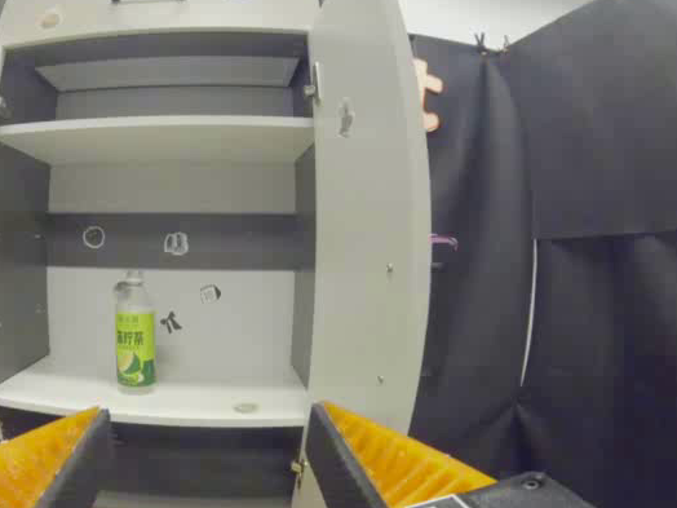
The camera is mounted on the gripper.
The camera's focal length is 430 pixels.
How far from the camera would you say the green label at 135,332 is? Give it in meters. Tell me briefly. 0.535 m.
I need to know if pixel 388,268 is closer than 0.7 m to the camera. yes
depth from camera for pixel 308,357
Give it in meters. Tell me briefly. About 0.631 m from the camera.
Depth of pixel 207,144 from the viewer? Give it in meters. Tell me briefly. Close to 0.602 m.
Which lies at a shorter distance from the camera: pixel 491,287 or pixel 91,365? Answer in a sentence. It looks like pixel 91,365 is nearer.
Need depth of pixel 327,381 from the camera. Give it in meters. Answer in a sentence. That's 0.483 m.
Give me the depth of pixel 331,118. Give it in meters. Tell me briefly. Around 0.473 m.
